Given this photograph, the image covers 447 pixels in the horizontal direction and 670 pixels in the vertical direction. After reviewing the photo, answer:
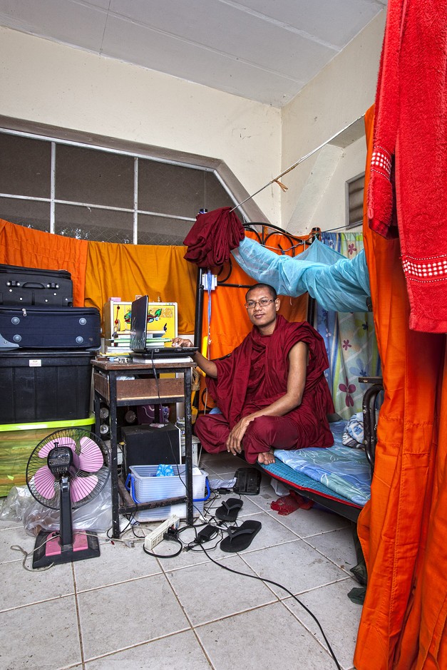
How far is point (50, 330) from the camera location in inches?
101

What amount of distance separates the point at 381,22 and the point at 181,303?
2582 millimetres

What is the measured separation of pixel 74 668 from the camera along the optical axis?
1210mm

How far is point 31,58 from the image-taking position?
10.6 ft

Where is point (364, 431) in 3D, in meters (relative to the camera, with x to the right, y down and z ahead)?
(0.54, 0.37, 1.58)

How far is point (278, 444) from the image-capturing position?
240 centimetres

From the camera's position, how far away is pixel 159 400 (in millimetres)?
2109

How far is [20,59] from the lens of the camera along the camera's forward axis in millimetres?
3207

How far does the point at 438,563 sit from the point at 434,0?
4.28 feet

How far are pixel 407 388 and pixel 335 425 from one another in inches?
78.5

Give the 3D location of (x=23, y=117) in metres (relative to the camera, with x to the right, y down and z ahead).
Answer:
(-1.54, -1.67, 3.19)

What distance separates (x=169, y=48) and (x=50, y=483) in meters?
3.42

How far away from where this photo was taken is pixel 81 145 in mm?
3541

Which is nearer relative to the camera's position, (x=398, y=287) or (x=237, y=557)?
(x=398, y=287)

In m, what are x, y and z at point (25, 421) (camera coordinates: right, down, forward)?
(-1.17, 0.51, 2.44)

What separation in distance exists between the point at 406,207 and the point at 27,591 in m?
1.83

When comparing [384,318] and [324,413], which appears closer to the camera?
[384,318]

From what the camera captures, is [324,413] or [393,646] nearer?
[393,646]

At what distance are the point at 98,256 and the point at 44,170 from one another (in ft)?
2.97

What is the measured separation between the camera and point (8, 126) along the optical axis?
10.6ft

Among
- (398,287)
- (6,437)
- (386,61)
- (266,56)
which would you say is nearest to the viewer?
(386,61)

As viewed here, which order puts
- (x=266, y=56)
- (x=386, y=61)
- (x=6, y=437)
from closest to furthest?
(x=386, y=61)
(x=6, y=437)
(x=266, y=56)

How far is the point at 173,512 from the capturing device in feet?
7.22
